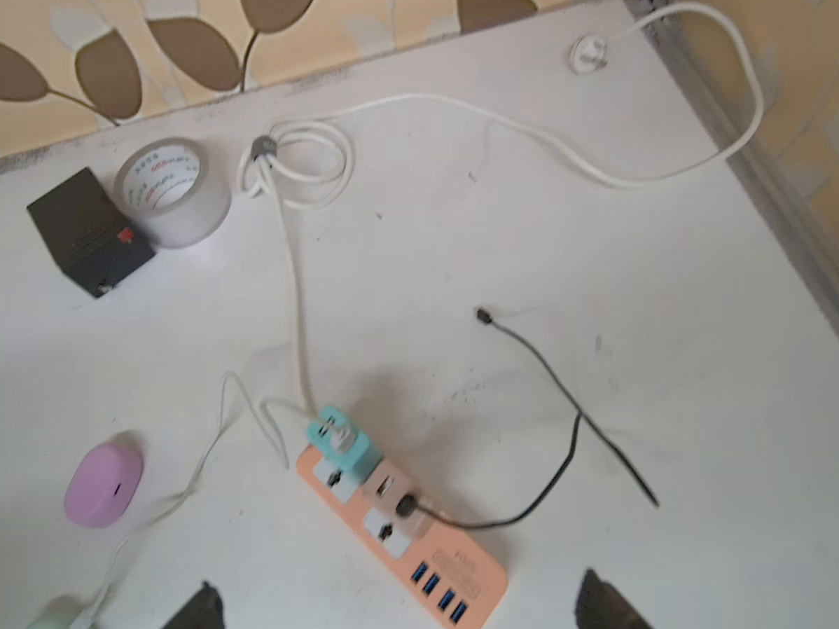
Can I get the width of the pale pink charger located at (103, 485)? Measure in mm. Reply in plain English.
It's about 49 millimeters across.

